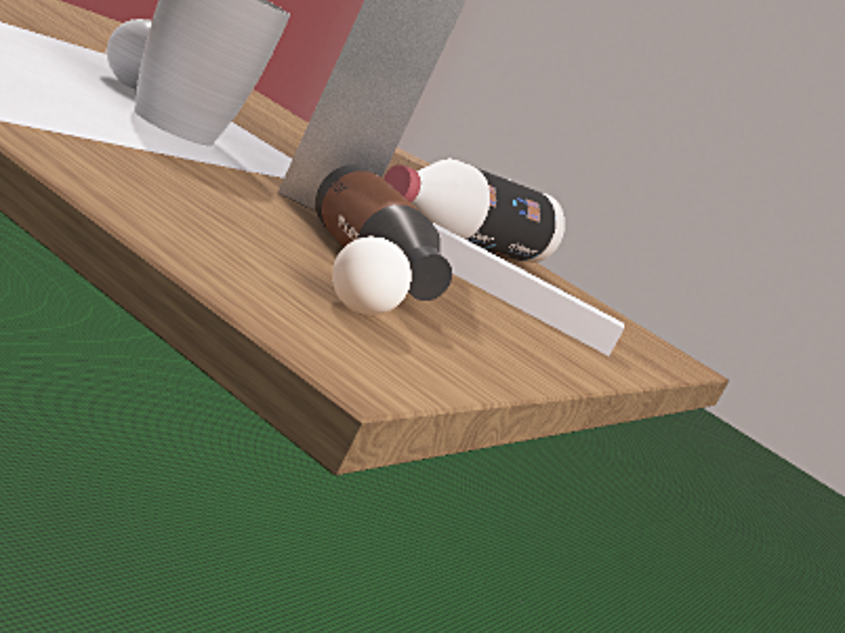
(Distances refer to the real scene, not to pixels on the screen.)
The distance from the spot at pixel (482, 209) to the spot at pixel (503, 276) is 11.0 centimeters.
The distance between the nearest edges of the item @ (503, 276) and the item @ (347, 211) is 5.6 centimeters.
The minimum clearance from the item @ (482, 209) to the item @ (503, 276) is 3.4 centimeters.
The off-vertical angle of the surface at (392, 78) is 0°.
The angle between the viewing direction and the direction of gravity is 76°.
